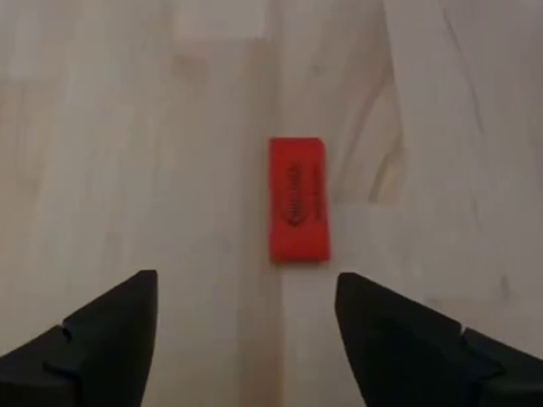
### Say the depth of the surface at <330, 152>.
about 0.175m

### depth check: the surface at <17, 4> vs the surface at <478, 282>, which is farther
the surface at <17, 4>

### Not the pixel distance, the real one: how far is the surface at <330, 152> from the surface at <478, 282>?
about 0.070m

